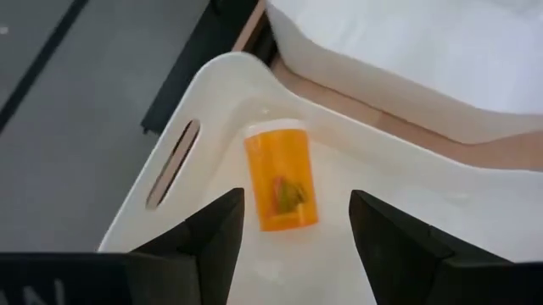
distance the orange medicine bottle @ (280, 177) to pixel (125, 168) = 1127 mm.
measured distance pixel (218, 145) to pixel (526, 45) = 248 mm.
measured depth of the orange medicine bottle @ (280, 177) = 162 mm.
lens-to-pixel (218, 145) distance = 194 mm.
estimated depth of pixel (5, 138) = 1178 mm.
